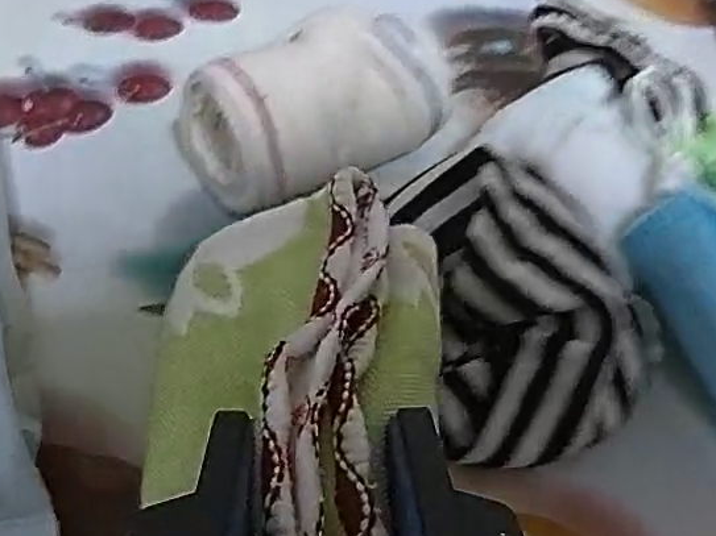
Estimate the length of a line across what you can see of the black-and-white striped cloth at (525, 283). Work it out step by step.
Real size ≈ 7.3 cm
Edge pixels: (494, 152), (566, 454)
Size in the image = √((566 - 494)² + (454 - 152)²) = 310 px
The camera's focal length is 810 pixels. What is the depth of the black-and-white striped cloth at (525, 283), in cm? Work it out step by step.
Distance from the camera = focal length · real size / size in the image = 810 · 7.3 / 310 = 19.1 cm
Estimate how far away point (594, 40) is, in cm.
23.6
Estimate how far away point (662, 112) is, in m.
0.21
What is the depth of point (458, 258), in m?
0.18
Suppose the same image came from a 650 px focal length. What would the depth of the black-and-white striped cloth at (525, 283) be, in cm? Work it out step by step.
Distance from the camera = focal length · real size / size in the image = 650 · 7.3 / 310 = 15.3 cm
